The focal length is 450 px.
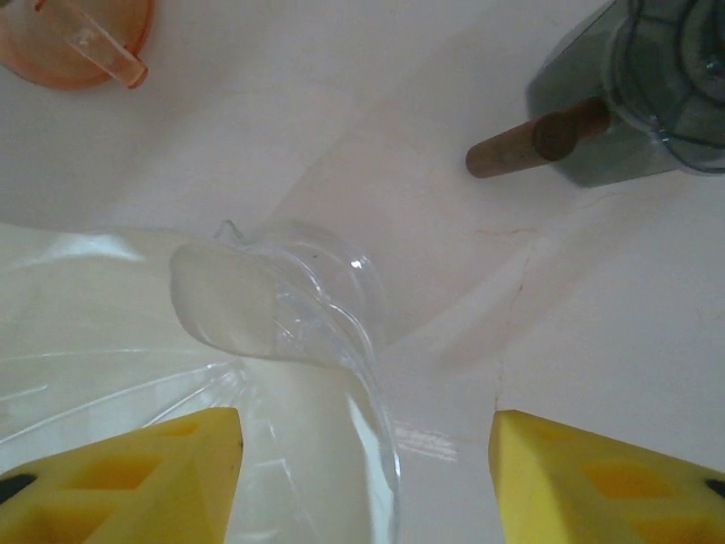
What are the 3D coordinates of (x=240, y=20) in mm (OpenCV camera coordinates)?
(-70, -148, 259)

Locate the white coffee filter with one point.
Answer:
(124, 340)

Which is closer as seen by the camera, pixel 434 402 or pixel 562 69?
pixel 562 69

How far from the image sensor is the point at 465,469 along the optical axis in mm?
283

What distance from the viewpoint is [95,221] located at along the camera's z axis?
27.1cm

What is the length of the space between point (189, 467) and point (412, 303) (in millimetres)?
214

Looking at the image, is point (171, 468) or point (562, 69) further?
point (562, 69)

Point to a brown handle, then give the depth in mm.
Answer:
(532, 138), 174 mm

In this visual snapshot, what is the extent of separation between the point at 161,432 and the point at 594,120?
193mm

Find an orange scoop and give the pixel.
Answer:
[68,40]

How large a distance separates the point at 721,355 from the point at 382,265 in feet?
0.716

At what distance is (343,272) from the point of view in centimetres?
27.2

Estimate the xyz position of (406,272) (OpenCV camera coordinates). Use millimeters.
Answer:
(28, 0, 272)

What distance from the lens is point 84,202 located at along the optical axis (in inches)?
10.63

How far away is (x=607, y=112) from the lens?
183 mm

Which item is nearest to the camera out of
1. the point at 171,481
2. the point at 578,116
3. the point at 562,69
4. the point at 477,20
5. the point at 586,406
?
the point at 171,481

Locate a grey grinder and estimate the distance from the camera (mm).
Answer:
[663,92], 165 mm

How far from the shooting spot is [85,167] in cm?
26.8

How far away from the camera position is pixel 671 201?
26.6 centimetres

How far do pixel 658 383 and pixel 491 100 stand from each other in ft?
0.670

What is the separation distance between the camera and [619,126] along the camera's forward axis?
18.2cm
